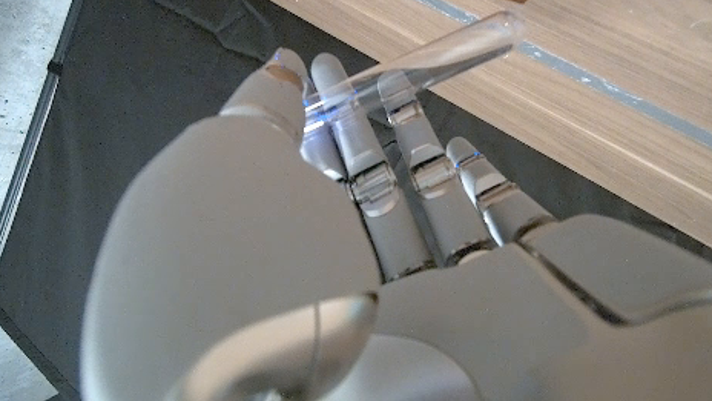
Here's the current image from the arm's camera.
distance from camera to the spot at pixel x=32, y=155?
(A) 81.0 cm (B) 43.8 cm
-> A
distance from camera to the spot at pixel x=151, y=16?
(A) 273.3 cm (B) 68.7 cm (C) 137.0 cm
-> B
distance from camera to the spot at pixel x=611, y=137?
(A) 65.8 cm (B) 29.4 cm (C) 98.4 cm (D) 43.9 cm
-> B
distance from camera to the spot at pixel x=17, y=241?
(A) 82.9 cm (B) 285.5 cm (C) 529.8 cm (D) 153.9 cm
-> A
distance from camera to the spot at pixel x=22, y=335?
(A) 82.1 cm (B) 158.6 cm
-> A
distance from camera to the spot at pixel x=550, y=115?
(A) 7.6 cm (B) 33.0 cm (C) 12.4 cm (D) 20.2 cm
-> B
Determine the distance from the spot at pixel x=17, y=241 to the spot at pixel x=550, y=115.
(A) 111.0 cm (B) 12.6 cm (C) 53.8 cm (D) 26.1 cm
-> A
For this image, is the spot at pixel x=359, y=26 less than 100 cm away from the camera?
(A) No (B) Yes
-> B
